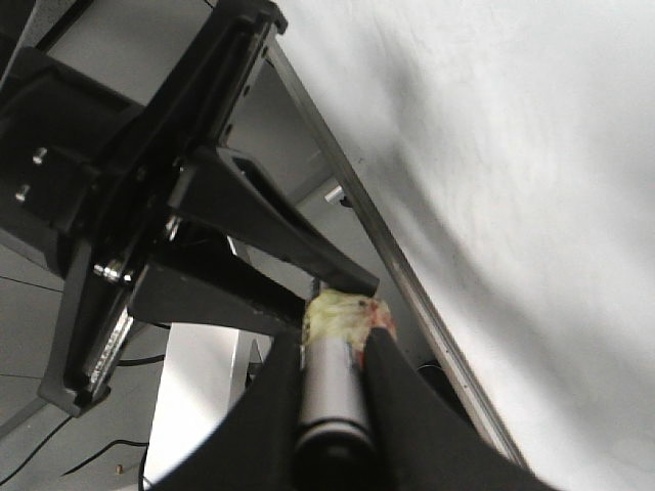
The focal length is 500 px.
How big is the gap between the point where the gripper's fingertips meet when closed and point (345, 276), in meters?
0.040

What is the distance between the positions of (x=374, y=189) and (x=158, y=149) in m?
0.177

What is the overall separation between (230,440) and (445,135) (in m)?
0.182

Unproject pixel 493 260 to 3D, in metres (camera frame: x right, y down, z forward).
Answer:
(0.068, 0.011, 0.211)

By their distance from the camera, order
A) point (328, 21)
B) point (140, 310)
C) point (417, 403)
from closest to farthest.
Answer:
1. point (417, 403)
2. point (140, 310)
3. point (328, 21)

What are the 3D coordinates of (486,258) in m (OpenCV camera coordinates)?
(0.067, 0.010, 0.217)

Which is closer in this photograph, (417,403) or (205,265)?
(417,403)

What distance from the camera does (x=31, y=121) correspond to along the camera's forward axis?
0.489ft

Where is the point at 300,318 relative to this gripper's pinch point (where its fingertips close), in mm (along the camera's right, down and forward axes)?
(-11, -5, 43)

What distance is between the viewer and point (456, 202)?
0.228m

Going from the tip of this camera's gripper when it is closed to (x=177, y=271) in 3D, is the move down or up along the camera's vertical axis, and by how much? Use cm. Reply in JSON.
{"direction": "up", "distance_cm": 2.0}

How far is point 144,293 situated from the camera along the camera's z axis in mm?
161

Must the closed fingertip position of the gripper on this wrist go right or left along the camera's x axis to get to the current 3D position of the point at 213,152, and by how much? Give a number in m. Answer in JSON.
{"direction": "left", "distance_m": 0.036}

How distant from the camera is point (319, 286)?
157mm

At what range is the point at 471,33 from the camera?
19.4 centimetres

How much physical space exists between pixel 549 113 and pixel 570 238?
0.042 m

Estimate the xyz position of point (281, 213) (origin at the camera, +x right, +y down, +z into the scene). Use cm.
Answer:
(-1.6, -0.7, 16.4)

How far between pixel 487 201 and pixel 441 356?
0.099 m

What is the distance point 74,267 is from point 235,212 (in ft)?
0.175

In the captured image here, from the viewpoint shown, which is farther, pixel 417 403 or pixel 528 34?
pixel 528 34

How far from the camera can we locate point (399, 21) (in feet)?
0.793

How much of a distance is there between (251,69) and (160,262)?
0.076 m

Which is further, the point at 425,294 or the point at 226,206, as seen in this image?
the point at 425,294

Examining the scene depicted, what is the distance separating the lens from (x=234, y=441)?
0.236ft

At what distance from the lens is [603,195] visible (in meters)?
0.154

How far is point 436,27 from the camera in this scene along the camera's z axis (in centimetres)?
21.5

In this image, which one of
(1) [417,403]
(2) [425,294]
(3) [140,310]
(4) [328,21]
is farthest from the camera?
(4) [328,21]
